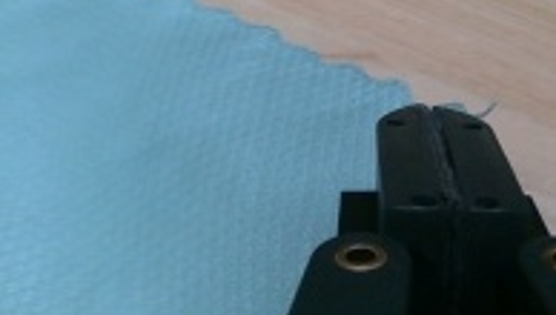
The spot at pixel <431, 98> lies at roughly 16 cm from the camera.
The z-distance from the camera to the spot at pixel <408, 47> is 17 cm.
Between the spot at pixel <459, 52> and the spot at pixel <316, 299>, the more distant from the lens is the spot at pixel <459, 52>.
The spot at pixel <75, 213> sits 15 cm from the camera.
